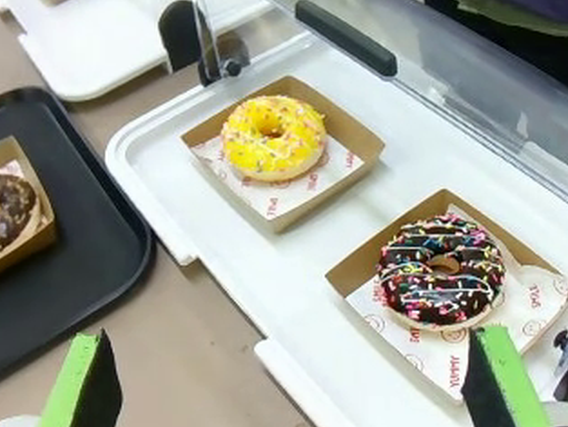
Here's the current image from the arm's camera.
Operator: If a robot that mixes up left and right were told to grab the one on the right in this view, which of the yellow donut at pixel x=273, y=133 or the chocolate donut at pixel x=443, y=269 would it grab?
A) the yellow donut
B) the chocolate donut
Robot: A
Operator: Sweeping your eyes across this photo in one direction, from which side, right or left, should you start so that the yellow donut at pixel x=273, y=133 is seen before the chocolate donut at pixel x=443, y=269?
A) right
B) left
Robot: B
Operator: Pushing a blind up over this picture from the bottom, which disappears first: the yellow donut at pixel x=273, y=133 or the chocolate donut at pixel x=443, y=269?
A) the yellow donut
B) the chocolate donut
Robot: B
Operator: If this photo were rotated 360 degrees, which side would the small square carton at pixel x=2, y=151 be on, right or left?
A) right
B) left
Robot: B
